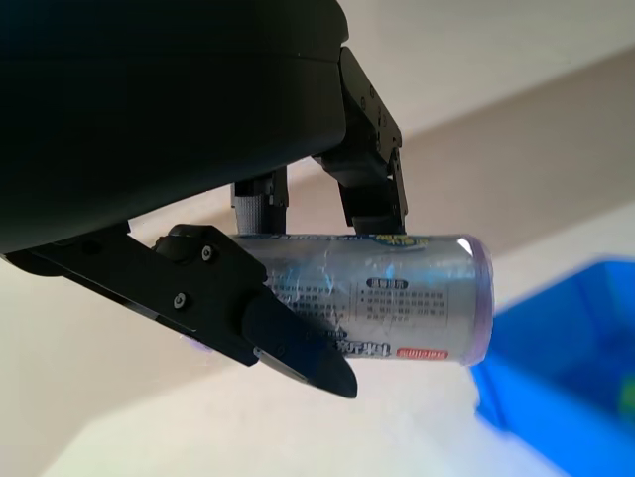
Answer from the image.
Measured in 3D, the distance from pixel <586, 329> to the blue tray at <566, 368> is 4.0 cm.
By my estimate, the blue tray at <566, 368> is 31.0 cm from the camera.
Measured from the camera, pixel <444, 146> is 56.5 cm away.
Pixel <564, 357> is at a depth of 31.2 cm.
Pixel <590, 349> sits 31.9 cm from the camera.
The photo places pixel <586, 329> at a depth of 32.2 cm.
